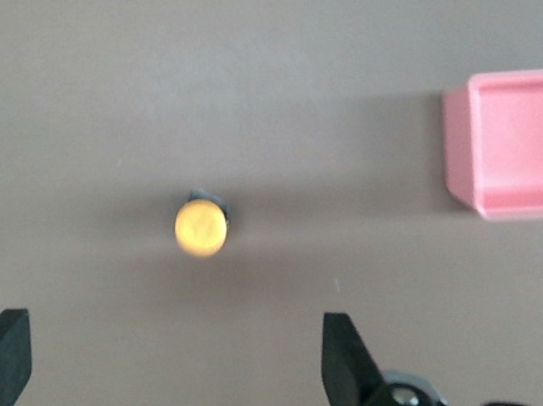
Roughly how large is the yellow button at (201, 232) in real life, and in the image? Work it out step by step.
Actual size ≈ 4.3 cm
Opposite edges: (201, 199), (201, 256)
Size in the image = 256 - 199 = 57 px
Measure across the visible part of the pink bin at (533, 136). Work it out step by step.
Actual size ≈ 11.8 cm
Opposite edges: (531, 71), (538, 216)
Size in the image = √((538 - 531)² + (216 - 71)²) = 145 px
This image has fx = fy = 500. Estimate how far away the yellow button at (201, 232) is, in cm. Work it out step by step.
Distance from the camera = focal length · actual size / size in the image = 500 · 4.3 / 57 = 37.7 cm
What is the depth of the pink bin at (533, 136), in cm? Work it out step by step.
Distance from the camera = focal length · actual size / size in the image = 500 · 11.8 / 145 = 40.7 cm
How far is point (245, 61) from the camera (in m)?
0.461
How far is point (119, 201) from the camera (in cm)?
46.9
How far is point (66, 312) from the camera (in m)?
0.475
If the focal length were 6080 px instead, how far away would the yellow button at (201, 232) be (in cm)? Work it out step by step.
Distance from the camera = focal length · actual size / size in the image = 6080 · 4.3 / 57 = 458.7 cm
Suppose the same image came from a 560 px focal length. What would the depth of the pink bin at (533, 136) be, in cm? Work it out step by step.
Distance from the camera = focal length · actual size / size in the image = 560 · 11.8 / 145 = 45.6 cm
